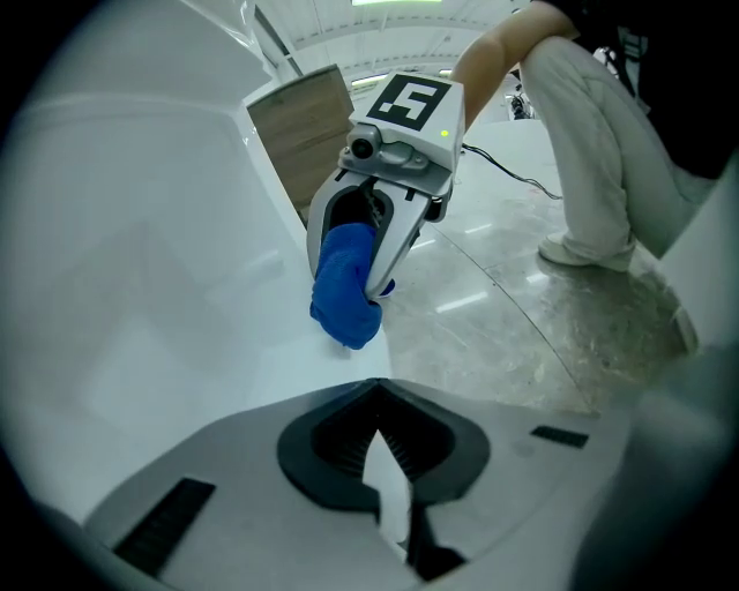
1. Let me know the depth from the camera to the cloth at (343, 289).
0.120 m.
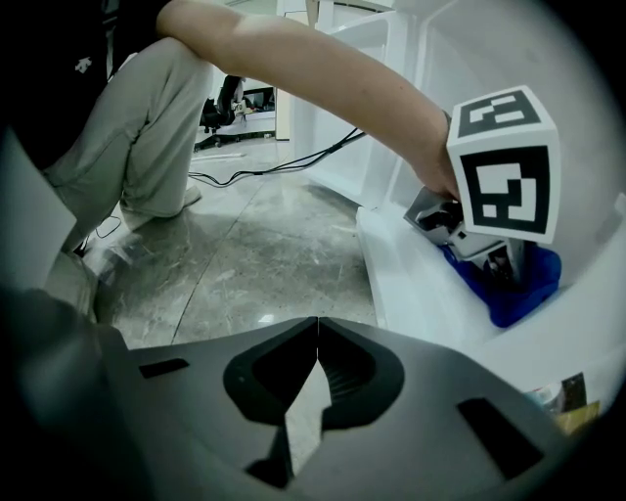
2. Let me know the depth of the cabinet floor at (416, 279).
0.150 m.
